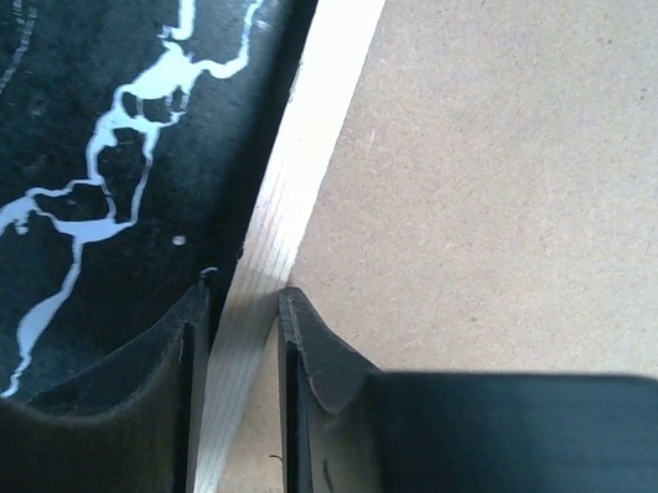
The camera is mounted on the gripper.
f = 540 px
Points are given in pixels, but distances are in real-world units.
Q: Now find how far the point at [176, 62] is from the point at [99, 322]. Reply in plain English.
A: Roughly 0.077 m in a straight line.
Q: What distance separates the point at [383, 65] from the point at [210, 231]? Reply in plain English.
A: My estimate is 0.065 m.
Q: Which is nearer in depth, the point at [477, 128] or the point at [15, 55]? Reply in plain English.
A: The point at [15, 55] is in front.
Q: depth of the point at [383, 65]
Reply in plain English.
A: 0.142 m, roughly.
Q: How far from the camera would you say the point at [99, 322] is? Reply in plain English.
A: 0.151 m or so.
Q: Depth reading at the point at [590, 109]? Reply in plain English.
A: 0.165 m or so.
